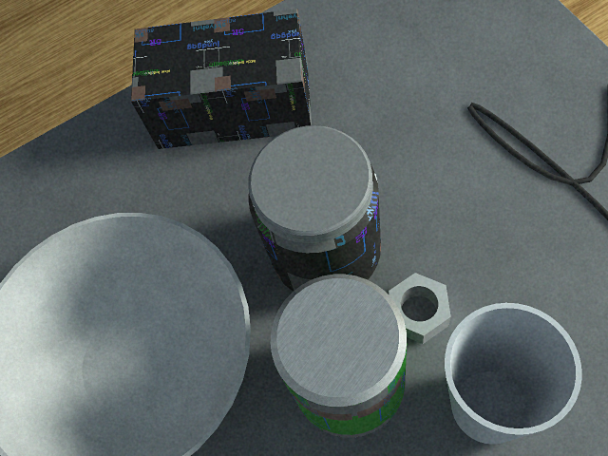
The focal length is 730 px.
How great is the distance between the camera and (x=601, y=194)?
52.9 centimetres

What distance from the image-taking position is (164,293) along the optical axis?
52.6cm

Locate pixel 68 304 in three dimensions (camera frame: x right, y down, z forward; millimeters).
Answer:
(-167, 54, 521)

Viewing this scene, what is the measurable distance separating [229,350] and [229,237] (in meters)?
0.10

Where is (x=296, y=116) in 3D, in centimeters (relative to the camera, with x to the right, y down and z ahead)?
(-0.5, -8.5, 55.6)

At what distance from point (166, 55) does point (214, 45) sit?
0.04 metres

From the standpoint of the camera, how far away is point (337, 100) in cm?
58.8

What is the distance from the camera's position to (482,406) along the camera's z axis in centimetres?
47.2

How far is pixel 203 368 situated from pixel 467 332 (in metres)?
0.19

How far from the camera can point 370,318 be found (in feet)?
1.30

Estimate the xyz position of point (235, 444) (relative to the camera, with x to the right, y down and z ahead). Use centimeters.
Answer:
(-4.6, 14.3, 48.4)

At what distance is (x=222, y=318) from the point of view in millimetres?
497

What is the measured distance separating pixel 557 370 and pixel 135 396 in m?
0.28

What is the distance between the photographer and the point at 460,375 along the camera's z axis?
45.8cm

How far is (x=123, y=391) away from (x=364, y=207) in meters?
0.22

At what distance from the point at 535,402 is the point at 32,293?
13.35 inches

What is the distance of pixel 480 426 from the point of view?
0.38 m

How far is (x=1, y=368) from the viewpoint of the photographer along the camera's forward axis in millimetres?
484
